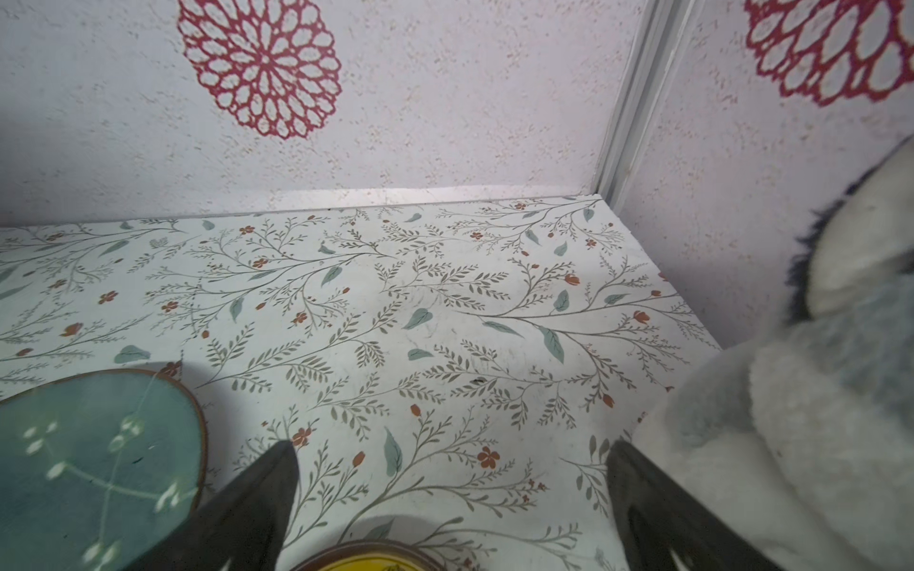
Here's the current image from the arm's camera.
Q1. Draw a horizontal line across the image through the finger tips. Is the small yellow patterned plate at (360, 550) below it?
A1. Yes.

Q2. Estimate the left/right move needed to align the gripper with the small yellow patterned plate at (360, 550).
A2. 5.6 cm to the left.

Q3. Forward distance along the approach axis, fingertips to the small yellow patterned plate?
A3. Approximately 3.9 cm.

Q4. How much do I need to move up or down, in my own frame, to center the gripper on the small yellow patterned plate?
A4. 13.0 cm down.

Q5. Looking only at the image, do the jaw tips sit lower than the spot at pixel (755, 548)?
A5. No.

